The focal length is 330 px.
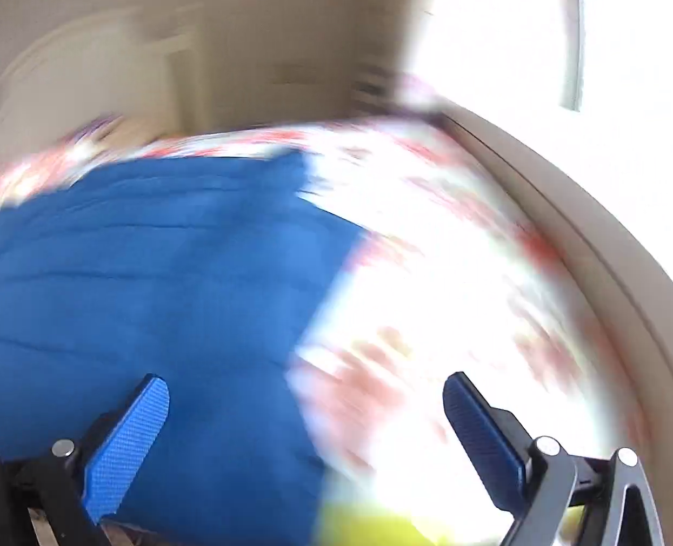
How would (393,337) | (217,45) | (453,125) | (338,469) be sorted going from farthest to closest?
(217,45) > (453,125) > (393,337) > (338,469)

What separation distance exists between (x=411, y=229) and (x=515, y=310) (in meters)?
0.104

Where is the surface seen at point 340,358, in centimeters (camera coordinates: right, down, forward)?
(0.2, 4.3, 16.4)

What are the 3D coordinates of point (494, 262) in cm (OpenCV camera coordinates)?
(11.6, -0.8, 22.5)

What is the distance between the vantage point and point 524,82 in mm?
654

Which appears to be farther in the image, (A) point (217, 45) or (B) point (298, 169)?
(A) point (217, 45)

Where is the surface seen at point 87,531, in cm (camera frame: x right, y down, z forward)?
(-4.2, 4.5, 3.2)

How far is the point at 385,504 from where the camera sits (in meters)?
0.107

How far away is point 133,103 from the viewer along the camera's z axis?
42.36 inches

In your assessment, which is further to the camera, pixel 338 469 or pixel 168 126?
pixel 168 126

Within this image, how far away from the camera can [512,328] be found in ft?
0.590

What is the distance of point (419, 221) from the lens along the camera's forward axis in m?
0.267

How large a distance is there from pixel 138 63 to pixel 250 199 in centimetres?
128.9

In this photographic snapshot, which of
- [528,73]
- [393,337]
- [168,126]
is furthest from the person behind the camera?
[168,126]

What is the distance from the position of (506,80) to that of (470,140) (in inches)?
17.00

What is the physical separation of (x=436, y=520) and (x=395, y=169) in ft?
1.082

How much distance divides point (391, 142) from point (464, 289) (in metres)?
0.295

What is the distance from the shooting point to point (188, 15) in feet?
2.887

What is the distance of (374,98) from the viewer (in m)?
0.884

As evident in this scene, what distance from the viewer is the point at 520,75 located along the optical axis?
0.643 m

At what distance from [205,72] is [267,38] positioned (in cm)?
26.9

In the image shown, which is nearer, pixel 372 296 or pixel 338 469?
pixel 338 469

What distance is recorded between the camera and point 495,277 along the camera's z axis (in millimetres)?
213
